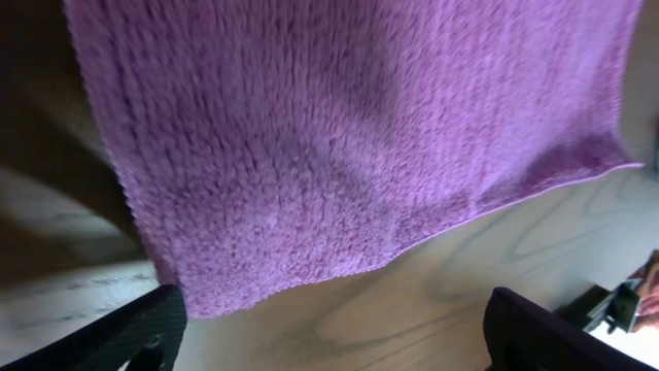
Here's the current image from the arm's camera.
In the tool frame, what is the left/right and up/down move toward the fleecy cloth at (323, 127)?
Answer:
0.1 in left / 1.5 in up
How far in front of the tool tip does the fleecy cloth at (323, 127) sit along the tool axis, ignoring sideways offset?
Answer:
about 1.8 in
